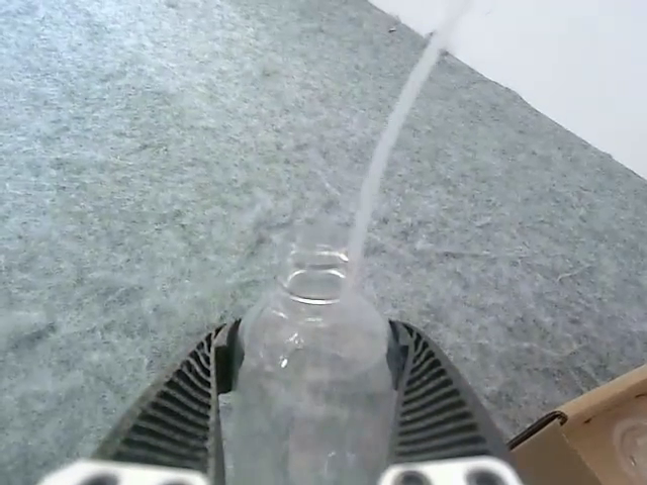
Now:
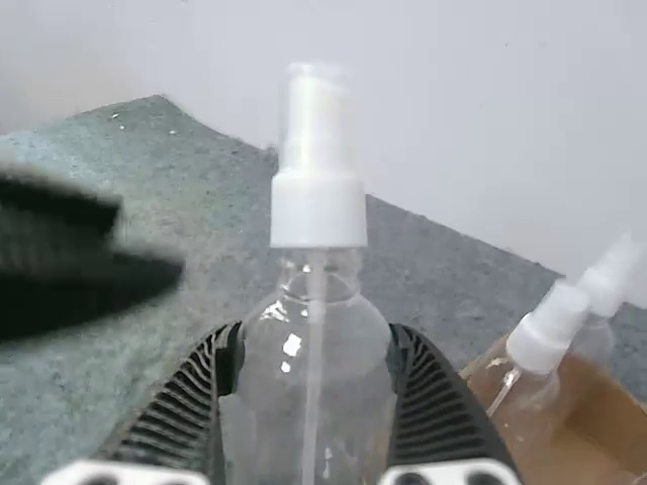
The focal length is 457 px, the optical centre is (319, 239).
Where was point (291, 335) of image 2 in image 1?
moved
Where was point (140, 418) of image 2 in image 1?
on the gripper
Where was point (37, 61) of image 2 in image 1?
out of view
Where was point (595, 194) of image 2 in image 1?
out of view
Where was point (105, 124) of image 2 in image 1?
out of view
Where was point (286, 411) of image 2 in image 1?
moved
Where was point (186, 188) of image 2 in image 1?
[333, 57]
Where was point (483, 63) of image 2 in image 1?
out of view
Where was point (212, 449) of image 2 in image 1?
on the gripper
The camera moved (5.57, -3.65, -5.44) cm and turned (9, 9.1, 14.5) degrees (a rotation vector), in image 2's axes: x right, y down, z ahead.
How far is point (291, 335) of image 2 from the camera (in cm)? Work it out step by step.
Same point in image 1: it moved, so can't triangulate
Estimated depth ≈ 11.4 cm
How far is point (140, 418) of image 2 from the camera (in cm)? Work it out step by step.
Same point in image 1: it moves with the camera, so can't triangulate
Estimated depth ≈ 8.6 cm
